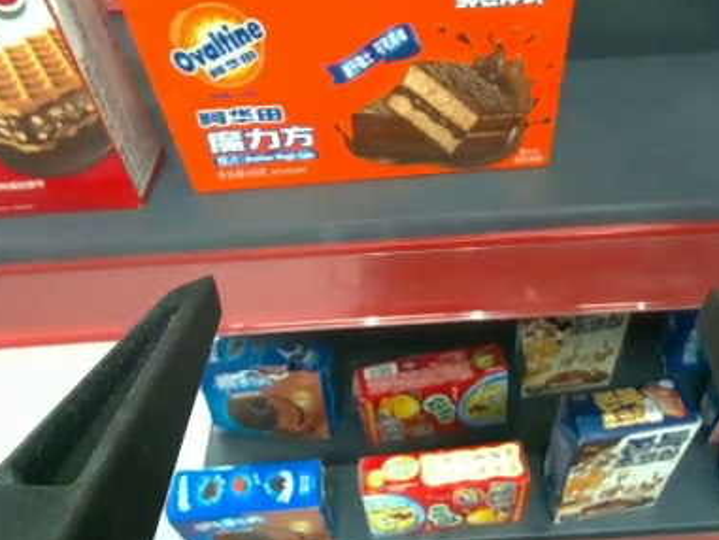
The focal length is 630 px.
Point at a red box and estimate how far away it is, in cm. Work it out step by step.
Position in the image: (461, 486)
Endpoints: (362, 497), (529, 480)
Apparent size = sqrt((529 - 362)**2 + (497 - 480)**2) = 168 px
Actual size ~ 15.0 cm
Depth = focal length * actual size / apparent size = 630 * 15.0 / 168 = 56.2 cm
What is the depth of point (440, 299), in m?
0.281
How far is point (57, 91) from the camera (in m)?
0.242
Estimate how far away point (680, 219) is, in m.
0.280
